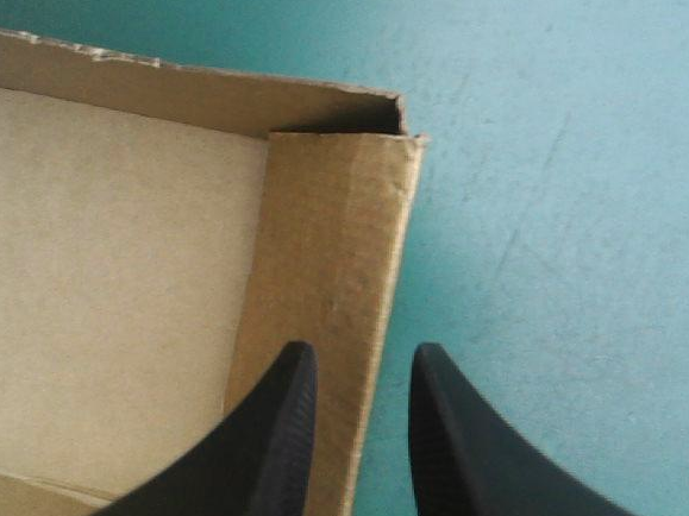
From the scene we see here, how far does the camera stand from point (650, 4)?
0.779ft

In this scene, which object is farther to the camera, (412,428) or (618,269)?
(618,269)

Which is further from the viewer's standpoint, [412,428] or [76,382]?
[76,382]

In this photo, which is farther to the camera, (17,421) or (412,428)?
(17,421)

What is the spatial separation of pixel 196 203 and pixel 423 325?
0.108m

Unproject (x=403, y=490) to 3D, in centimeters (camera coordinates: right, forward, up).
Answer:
(2.5, 25.6, -9.9)

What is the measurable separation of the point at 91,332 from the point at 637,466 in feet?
0.768

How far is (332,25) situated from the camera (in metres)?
0.249

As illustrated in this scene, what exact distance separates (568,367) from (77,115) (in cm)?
22.9

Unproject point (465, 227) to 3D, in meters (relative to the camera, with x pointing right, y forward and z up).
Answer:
(0.051, 0.247, 0.013)

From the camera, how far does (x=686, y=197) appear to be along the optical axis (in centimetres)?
24.1

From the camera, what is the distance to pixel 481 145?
24.6 centimetres

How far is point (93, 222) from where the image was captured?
250 mm

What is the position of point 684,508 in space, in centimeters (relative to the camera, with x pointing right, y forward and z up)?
(14.0, 24.6, -10.3)

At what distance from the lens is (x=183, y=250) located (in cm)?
24.8

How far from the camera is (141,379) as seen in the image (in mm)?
254

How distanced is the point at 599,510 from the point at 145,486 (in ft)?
0.171

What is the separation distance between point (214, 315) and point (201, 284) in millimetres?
14

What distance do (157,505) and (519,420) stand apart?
0.210m

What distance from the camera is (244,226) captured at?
0.245 meters

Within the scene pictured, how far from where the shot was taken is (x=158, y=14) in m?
0.253
